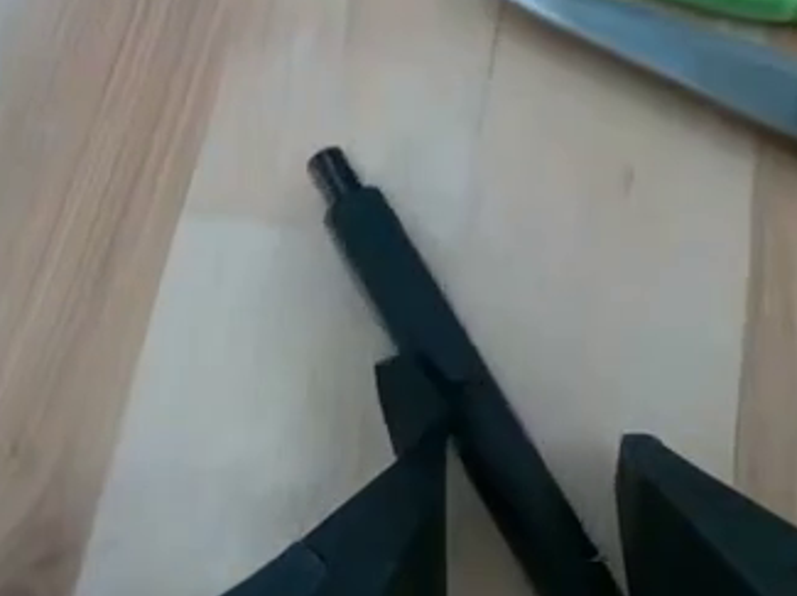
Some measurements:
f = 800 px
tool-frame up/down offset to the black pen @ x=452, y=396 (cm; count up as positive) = 1.4
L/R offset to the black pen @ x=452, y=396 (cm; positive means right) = -1.2
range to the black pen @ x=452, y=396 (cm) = 10.1
